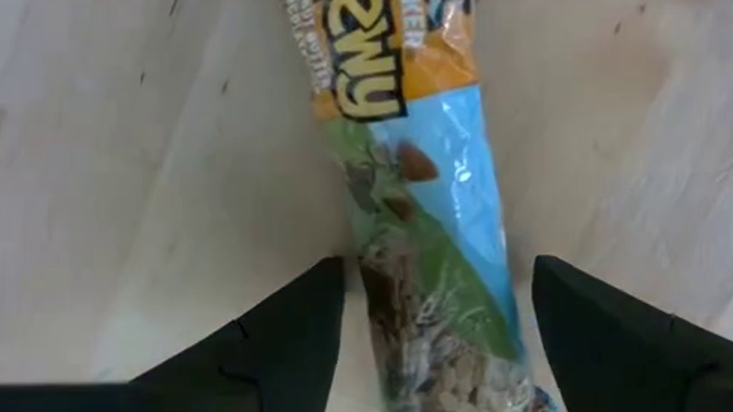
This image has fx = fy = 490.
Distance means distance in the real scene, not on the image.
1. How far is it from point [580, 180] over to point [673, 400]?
~56 millimetres
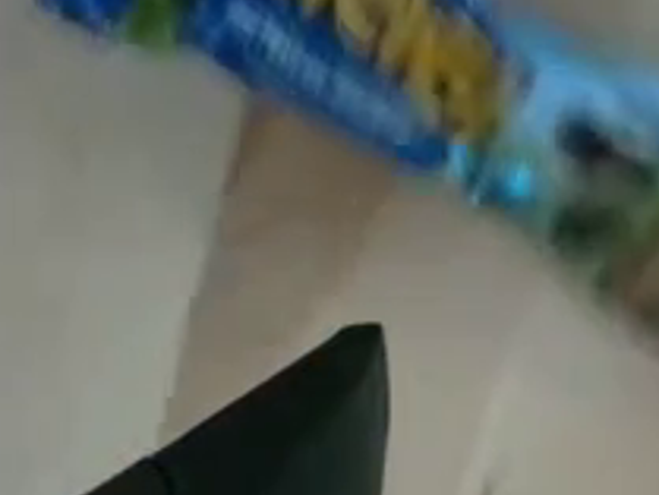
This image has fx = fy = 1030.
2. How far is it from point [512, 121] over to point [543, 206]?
~13 millimetres
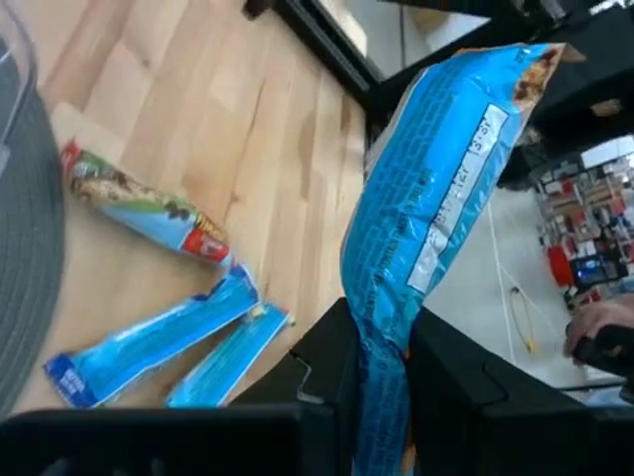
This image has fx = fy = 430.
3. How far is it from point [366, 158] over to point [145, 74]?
~316 millimetres
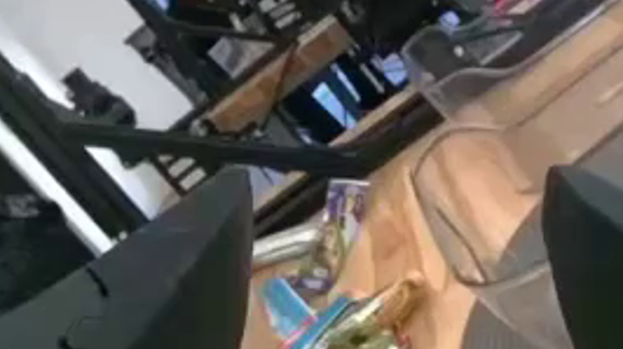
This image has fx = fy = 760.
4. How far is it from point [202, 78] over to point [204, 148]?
~1374 millimetres
